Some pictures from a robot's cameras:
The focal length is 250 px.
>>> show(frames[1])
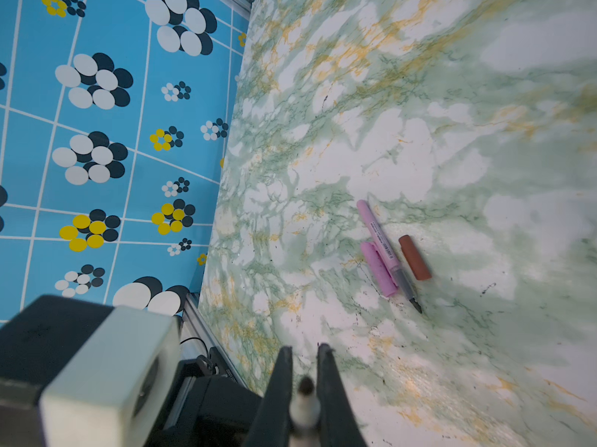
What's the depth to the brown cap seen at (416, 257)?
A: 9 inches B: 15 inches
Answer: A
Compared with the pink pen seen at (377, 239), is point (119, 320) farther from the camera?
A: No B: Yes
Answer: A
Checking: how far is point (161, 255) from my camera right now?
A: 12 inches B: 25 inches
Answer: B
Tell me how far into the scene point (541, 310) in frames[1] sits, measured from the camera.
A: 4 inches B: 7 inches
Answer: B
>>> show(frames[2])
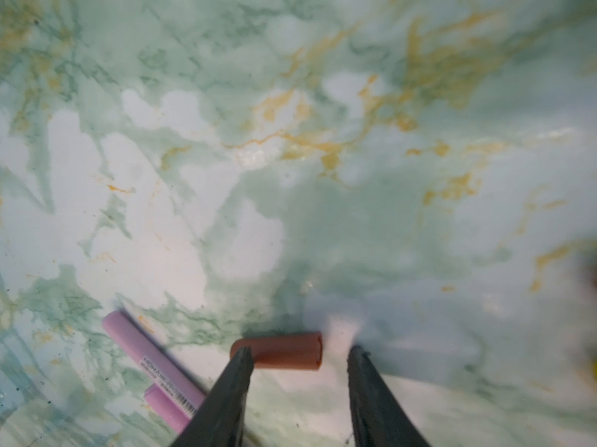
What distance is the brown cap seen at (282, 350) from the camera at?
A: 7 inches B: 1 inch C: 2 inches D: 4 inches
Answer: D
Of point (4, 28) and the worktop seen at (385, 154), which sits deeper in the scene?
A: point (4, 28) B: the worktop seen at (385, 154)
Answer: A
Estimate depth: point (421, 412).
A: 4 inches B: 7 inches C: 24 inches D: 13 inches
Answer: A
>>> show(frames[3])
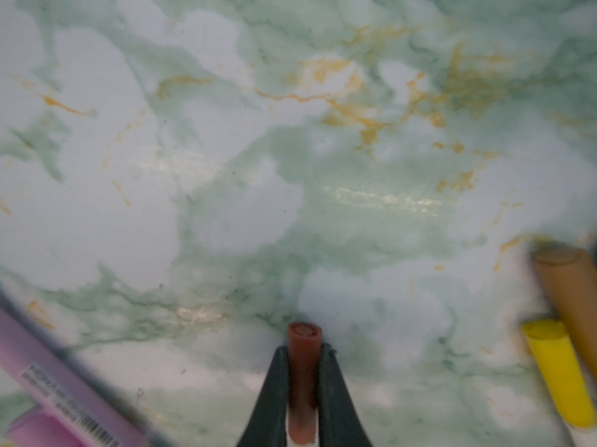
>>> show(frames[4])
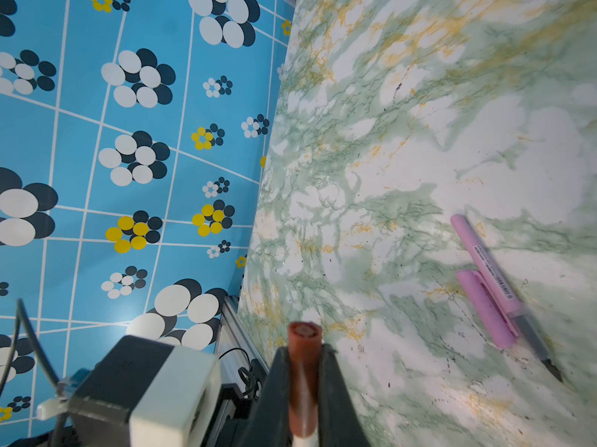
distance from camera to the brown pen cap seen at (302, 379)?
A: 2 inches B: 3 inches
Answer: B
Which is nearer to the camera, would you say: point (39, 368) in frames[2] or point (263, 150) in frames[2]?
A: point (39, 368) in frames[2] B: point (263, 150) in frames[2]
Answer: B
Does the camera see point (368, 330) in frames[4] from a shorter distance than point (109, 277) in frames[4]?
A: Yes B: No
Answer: A
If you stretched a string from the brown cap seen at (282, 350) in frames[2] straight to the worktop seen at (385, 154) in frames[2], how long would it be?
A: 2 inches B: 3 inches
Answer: B
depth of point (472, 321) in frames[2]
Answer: 3 inches
